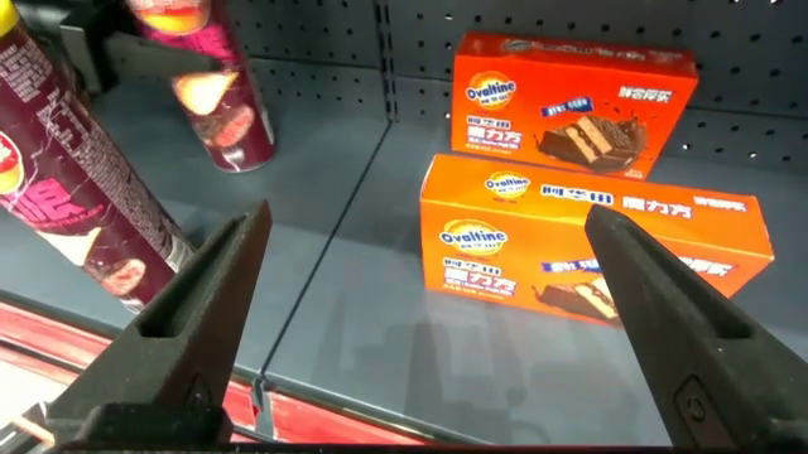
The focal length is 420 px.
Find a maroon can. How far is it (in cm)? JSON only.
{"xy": [183, 24], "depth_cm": 28.7}
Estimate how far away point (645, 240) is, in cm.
10.0
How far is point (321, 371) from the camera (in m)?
0.270
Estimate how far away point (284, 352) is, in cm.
28.0
